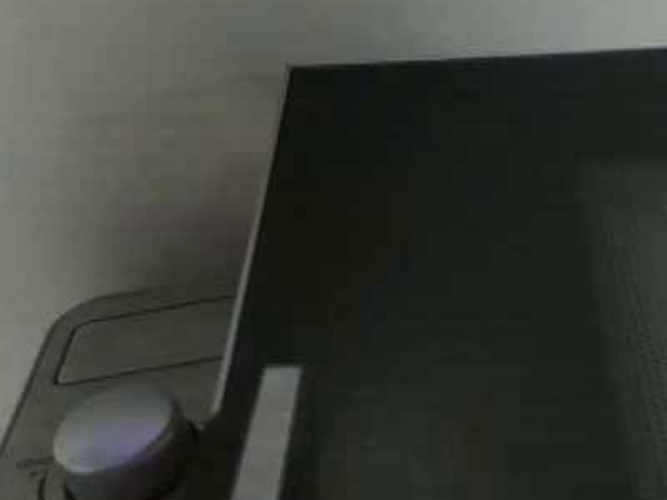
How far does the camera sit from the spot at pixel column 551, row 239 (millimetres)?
229 mm
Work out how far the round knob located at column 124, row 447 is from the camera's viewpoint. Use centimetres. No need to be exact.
26 cm
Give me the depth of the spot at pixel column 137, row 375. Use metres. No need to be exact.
0.30 m
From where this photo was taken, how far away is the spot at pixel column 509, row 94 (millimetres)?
281 mm
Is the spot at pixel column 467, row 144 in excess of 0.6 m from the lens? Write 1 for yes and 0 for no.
0
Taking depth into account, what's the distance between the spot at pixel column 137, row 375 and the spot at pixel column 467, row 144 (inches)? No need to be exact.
4 in
